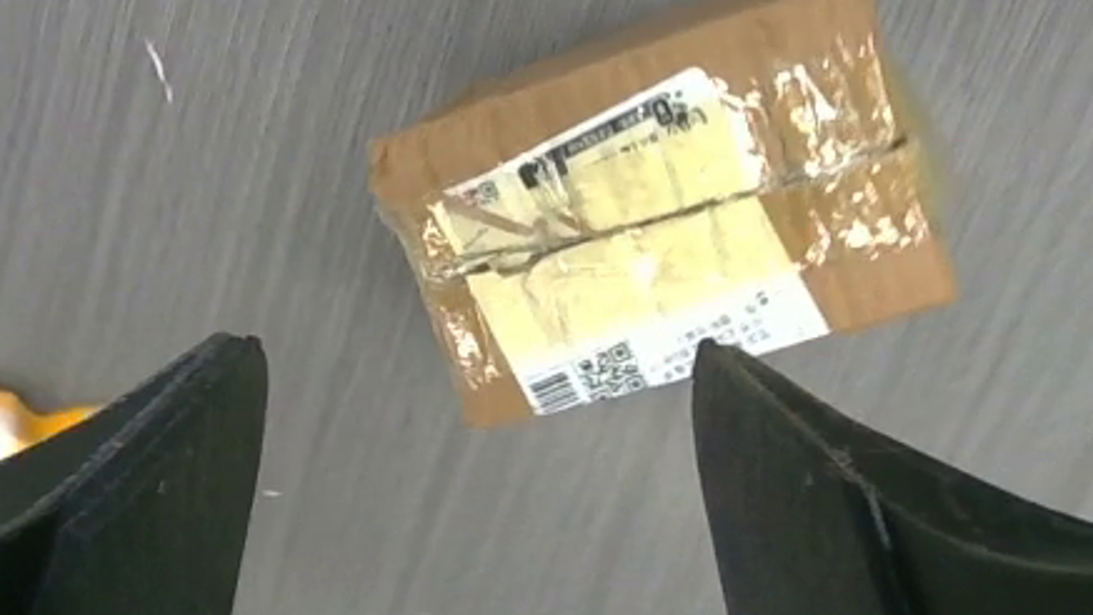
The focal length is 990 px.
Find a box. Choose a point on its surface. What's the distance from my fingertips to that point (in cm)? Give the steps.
Where the fingertips would meet: pixel (477, 358), depth ≈ 14.9 cm
Box: pixel (674, 183), depth ≈ 22.8 cm
Forward = object depth - fingertip depth = 22.8 - 14.9 = 7.9 cm
Right of the fingertips ≈ 4.4 cm
Down from the fingertips ≈ -3.1 cm
Straight-line distance = sqrt(forward^2 + right^2 + down^2) = sqrt(7.9^2 + 4.4^2 + (-3.1)^2) = 9.6 cm
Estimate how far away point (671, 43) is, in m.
0.221
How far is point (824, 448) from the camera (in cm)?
9.6
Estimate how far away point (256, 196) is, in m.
0.348
